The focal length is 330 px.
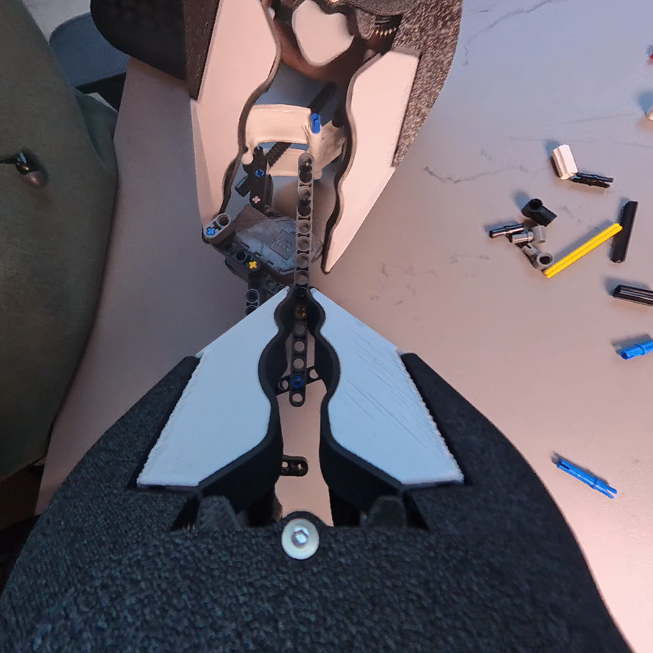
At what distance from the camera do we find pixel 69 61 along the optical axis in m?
0.40

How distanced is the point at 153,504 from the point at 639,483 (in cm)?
21.5

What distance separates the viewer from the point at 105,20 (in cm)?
26.8

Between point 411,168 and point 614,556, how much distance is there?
0.23 metres

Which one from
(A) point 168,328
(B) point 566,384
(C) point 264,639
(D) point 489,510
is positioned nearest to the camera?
(C) point 264,639

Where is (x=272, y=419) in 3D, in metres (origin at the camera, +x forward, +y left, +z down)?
(0.076, 0.013, 0.021)

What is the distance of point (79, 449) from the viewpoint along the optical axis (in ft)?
0.83

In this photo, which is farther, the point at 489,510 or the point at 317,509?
the point at 317,509

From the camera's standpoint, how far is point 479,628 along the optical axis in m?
0.04

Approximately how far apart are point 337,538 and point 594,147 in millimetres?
233

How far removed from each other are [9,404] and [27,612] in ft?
0.83

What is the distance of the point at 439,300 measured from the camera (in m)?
0.20

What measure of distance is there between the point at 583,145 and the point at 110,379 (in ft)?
1.13

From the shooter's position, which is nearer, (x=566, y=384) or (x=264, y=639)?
(x=264, y=639)

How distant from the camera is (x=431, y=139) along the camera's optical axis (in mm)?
209

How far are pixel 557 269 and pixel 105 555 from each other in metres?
0.21

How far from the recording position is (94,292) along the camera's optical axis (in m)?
0.25

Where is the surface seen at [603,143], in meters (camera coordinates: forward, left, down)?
(0.186, -0.145, -0.097)

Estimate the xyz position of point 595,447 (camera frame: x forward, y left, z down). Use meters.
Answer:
(0.175, -0.132, 0.060)

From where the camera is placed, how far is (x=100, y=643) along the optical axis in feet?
0.13

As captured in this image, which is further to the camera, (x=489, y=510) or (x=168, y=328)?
(x=168, y=328)

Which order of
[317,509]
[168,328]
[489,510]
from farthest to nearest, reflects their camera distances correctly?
[168,328] → [317,509] → [489,510]

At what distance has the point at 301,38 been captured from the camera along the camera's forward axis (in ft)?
0.48
